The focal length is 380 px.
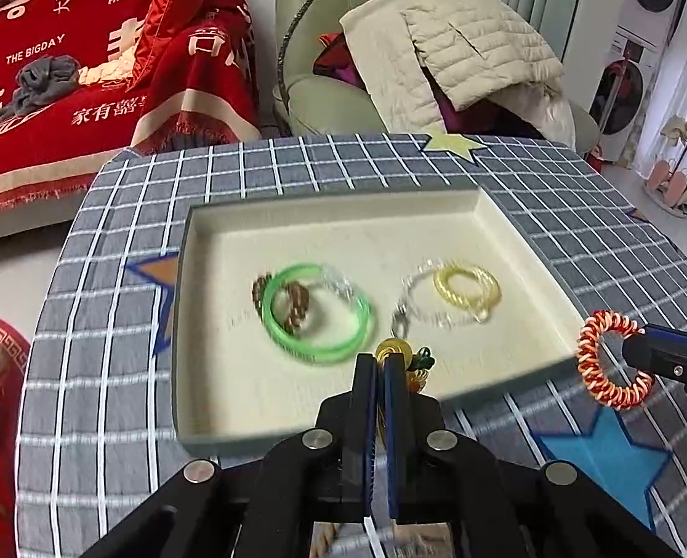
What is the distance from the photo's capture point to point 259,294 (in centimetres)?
26.9

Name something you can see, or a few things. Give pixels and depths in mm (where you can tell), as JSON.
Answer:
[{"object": "brown bracelet", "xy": [297, 305]}, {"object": "yellow-bead cord pendant", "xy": [393, 348]}, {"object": "green armchair", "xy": [329, 0], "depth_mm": 1013}, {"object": "clear beaded chain", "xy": [421, 305]}, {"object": "yellow coil bracelet", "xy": [467, 286]}, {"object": "shallow cream tray", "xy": [230, 388], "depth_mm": 231}]

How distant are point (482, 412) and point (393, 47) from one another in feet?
2.48

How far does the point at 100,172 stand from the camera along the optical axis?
40.7 centimetres

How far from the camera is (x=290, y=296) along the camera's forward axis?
0.869ft

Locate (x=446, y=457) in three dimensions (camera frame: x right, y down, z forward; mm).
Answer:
(21, 38, 73)

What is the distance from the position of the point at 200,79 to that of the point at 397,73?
464mm

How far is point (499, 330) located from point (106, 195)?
1.410 ft

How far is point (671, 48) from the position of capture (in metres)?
1.39

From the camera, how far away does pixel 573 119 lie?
2.762 ft

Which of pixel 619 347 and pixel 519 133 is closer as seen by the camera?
pixel 619 347

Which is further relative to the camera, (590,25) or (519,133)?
(590,25)

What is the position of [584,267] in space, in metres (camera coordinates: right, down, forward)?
(0.252, -0.010, 0.341)

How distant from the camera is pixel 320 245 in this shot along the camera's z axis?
0.33 m

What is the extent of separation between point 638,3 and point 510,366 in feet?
7.22

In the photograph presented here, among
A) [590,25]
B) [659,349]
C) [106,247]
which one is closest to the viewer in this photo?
[659,349]

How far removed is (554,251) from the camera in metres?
0.36

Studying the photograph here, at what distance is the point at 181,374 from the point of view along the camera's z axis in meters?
0.21
